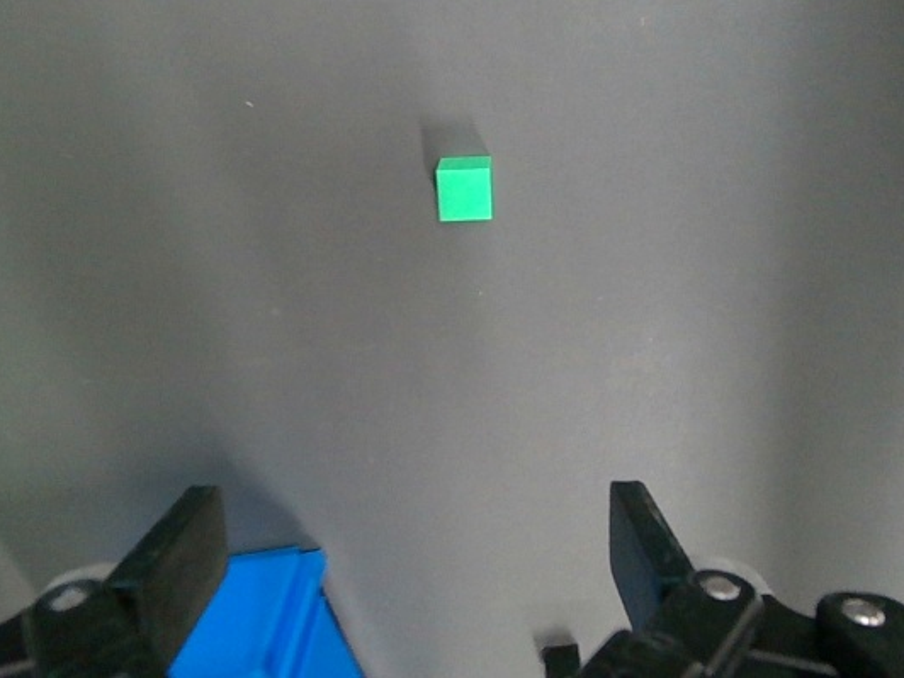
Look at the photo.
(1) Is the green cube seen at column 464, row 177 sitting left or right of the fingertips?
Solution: Right
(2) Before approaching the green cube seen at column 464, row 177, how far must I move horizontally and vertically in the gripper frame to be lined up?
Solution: 1.2 cm right; 10.4 cm up
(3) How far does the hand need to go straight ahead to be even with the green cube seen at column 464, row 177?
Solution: 27.9 cm
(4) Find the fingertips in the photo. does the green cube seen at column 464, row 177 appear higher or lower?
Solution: Higher
